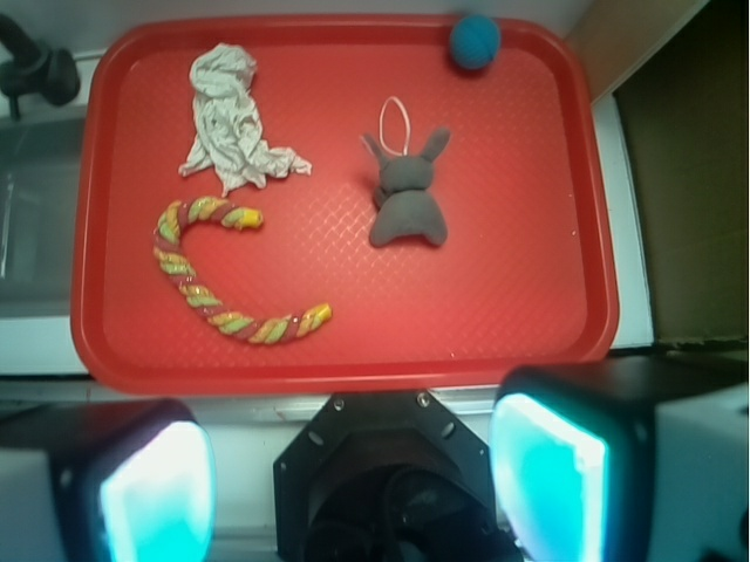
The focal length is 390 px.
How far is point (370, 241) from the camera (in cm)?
29.5
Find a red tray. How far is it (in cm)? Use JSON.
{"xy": [519, 289], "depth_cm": 30.1}
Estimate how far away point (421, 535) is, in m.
0.185
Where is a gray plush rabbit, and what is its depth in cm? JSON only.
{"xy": [410, 211], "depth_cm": 27.2}
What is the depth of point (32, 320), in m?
0.294
